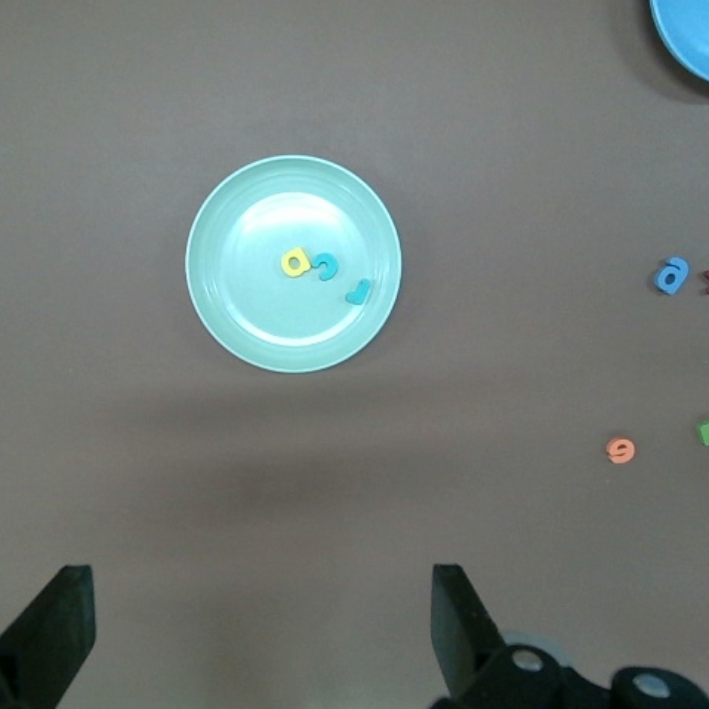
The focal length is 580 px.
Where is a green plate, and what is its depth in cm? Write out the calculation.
Location: (253, 316)
Endpoints: (184, 264), (401, 264)
Span in the image = 401 - 184 = 217 px
Actual span ≈ 19.9 cm
Depth = focal length * actual span / span in the image = 580 * 19.9 / 217 = 53.2 cm
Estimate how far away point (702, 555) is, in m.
0.61
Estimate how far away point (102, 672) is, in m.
0.62
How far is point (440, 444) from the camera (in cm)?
58.4
